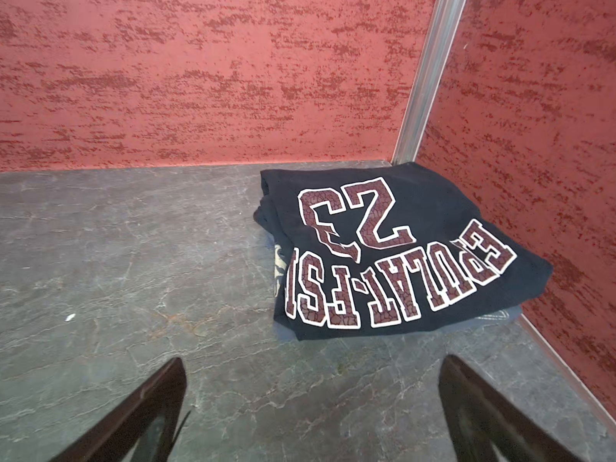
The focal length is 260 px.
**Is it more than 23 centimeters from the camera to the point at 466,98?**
yes

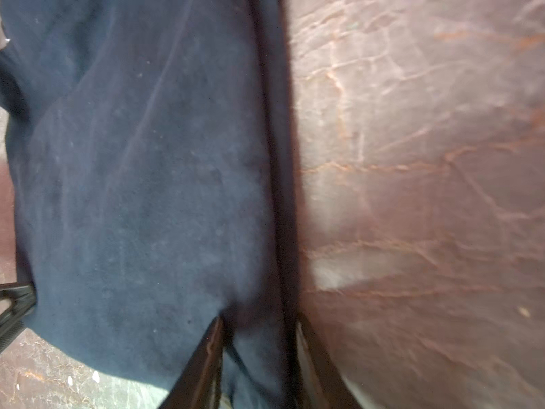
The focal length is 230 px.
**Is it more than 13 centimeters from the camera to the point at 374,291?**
no

